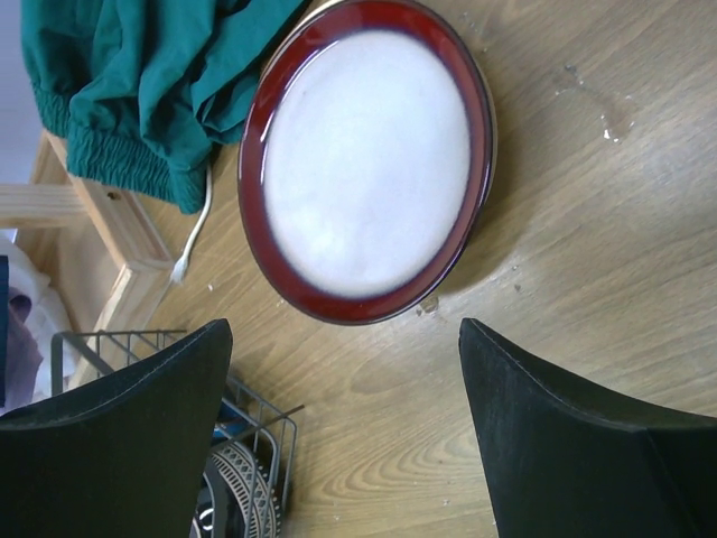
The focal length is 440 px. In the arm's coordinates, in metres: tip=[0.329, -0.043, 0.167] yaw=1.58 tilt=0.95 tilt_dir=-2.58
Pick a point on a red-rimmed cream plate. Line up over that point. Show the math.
Red-rimmed cream plate: at (366, 157)
Going straight down, the gripper lands at: (498, 279)
Error right in the image ~ -0.060 m
Error up in the image ~ 0.074 m
Image right, in the arm's axes = (cos(yaw), sin(yaw)) = (cos(1.58), sin(1.58)) = (-0.009, 1.000)
Image up, in the arm's axes = (-sin(yaw), cos(yaw)) = (-1.000, -0.009)
Move = error right * image right + error up * image up = -0.060 * (-0.009, 1.000) + 0.074 * (-1.000, -0.009) = (-0.073, -0.061) m
Goal = tip + move = (0.329, -0.043) + (-0.073, -0.061) = (0.256, -0.104) m
Length of the move = sqrt((-0.073)**2 + (-0.061)**2) = 0.095 m
Lined up already (within 0.02 m)? 0.095 >= 0.02, so no
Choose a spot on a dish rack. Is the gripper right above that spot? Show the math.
Dish rack: at (242, 499)
Going straight down, the gripper lands at: (498, 279)
Error right in the image ~ -0.191 m
Error up in the image ~ -0.190 m
Image right, in the arm's axes = (cos(yaw), sin(yaw)) = (cos(1.58), sin(1.58)) = (-0.009, 1.000)
Image up, in the arm's axes = (-sin(yaw), cos(yaw)) = (-1.000, -0.009)
Move = error right * image right + error up * image up = -0.191 * (-0.009, 1.000) + (-0.190) * (-1.000, -0.009) = (0.192, -0.189) m
Goal = tip + move = (0.329, -0.043) + (0.192, -0.189) = (0.521, -0.232) m
Length of the move = sqrt(0.192**2 + (-0.189)**2) = 0.269 m
Lined up (within 0.02 m)? 0.269 >= 0.02, so no
